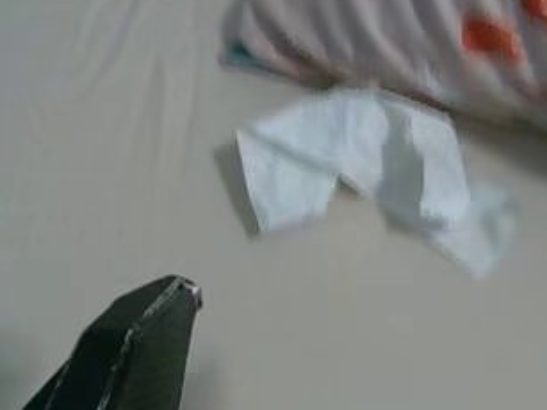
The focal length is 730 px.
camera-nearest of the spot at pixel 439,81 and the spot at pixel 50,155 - the spot at pixel 439,81
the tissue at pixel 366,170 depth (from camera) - 348 millimeters
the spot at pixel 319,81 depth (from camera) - 391 millimeters
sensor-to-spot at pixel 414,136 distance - 345 millimeters
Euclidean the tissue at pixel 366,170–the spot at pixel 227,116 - 89 millimeters
